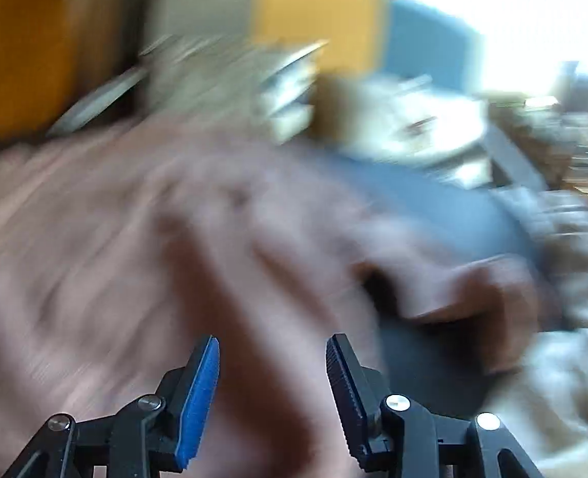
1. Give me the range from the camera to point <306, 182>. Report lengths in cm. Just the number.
40.7
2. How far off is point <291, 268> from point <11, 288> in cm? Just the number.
29.1
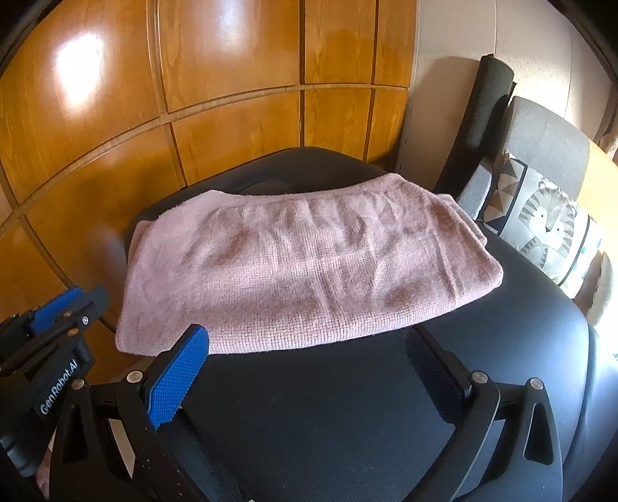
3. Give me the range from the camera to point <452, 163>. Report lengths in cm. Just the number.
84.6
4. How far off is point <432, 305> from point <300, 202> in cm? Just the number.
22.6
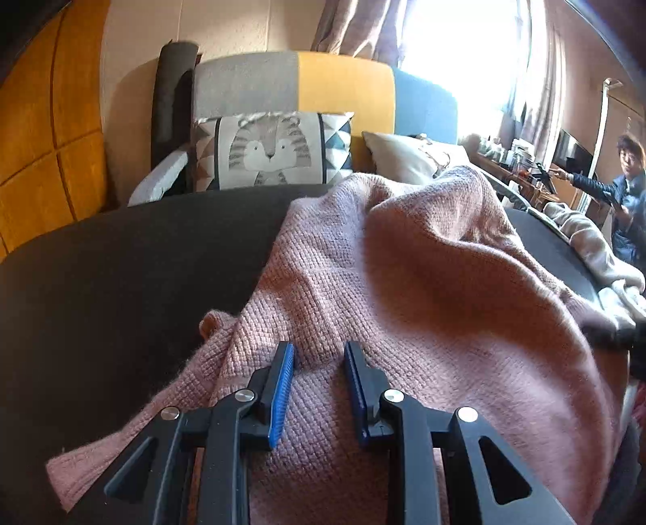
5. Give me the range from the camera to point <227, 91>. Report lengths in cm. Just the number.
62.8
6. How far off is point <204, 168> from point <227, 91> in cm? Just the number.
30.9
